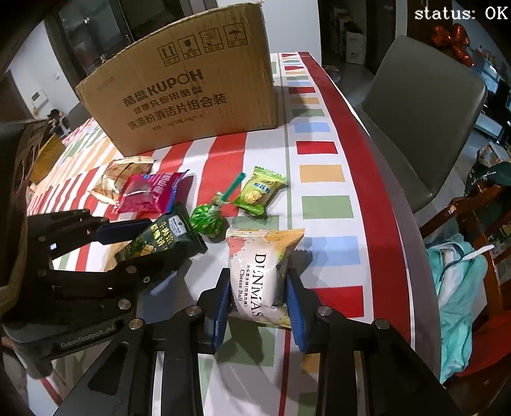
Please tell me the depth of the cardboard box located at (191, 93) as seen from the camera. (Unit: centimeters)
16.3 centimetres.

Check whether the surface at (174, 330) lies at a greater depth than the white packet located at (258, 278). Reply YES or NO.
NO.

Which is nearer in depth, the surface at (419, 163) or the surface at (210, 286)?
The surface at (210, 286).

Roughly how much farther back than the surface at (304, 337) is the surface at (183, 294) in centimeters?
6.9 centimetres.

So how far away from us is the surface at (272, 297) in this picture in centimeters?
9.3 centimetres.

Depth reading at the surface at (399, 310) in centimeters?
10.2 centimetres.

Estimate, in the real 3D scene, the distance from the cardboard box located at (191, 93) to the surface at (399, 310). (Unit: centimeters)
26.2 centimetres.

